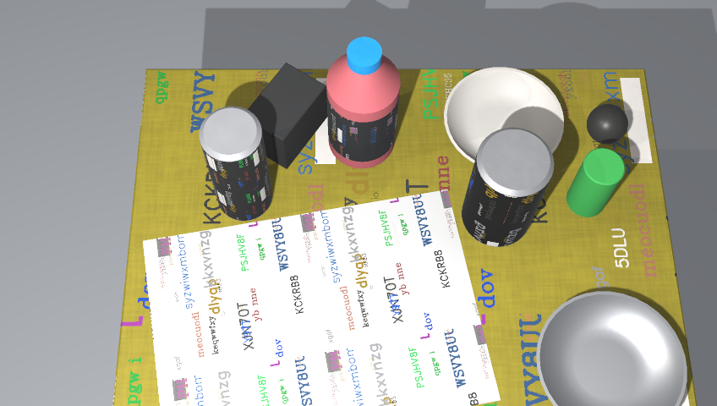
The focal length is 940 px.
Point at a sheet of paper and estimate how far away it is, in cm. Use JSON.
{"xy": [320, 310], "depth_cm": 86.7}
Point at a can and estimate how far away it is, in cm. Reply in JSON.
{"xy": [237, 161], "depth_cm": 78.7}
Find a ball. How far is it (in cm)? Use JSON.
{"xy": [607, 123], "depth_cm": 91.0}
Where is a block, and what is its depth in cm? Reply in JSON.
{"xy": [289, 113], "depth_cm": 88.2}
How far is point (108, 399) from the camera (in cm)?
156.8
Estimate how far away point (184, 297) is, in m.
0.871
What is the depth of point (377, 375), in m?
0.843
